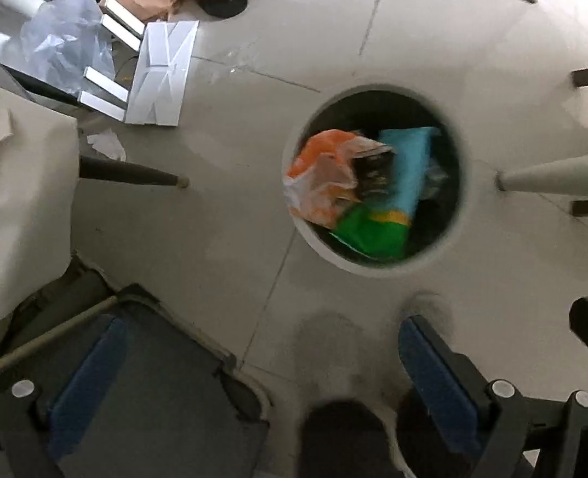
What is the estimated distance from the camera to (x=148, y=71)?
542mm

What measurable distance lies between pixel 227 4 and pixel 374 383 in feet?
2.58

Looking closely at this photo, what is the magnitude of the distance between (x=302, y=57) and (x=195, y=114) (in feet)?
0.72

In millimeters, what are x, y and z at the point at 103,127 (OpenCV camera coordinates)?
(-380, -222, 572)

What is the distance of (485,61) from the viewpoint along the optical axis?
0.51 metres

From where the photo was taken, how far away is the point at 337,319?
0.58m

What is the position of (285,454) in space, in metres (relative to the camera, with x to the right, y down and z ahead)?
(-0.008, 0.457, 0.612)

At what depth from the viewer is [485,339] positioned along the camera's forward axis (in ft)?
1.84

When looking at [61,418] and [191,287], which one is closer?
[61,418]

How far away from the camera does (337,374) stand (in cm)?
58.9

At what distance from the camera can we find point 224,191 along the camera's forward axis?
57.4 centimetres

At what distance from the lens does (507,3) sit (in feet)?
1.58

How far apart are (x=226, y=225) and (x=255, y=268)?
92mm

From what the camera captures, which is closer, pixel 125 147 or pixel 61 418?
pixel 61 418

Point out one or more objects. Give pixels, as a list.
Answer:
- round white bin [446,206]
- orange-and-white wrapper [321,172]
- teal packet [409,161]
- green packet [373,232]

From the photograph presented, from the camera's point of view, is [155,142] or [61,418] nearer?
[61,418]

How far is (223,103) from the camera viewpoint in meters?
0.56

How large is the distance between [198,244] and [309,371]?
0.31 metres
